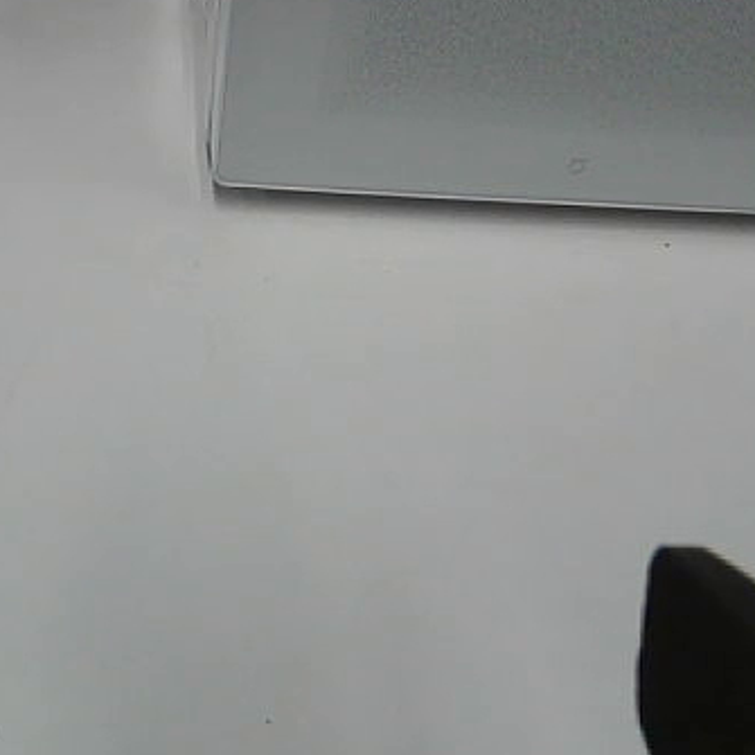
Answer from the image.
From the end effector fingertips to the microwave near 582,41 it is 16in.
